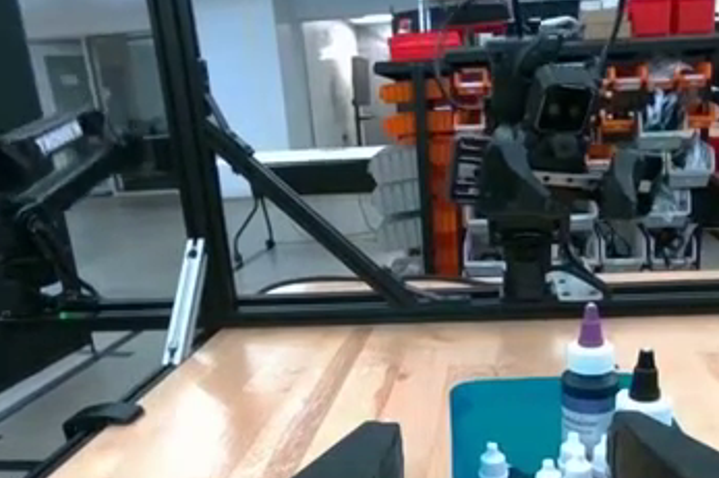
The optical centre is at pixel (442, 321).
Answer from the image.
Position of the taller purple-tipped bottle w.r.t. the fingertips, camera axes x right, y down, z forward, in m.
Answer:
0.071, -0.001, 0.277
